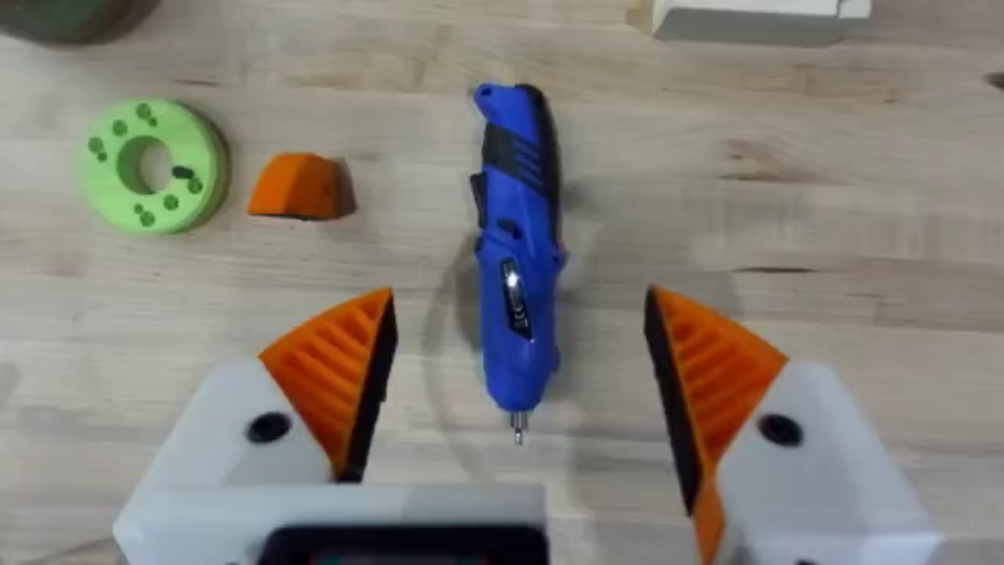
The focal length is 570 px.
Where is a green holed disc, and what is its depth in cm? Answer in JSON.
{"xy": [141, 123], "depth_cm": 36.7}
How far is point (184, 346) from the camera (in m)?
0.396
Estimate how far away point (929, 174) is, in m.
0.377
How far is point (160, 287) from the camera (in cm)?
39.4
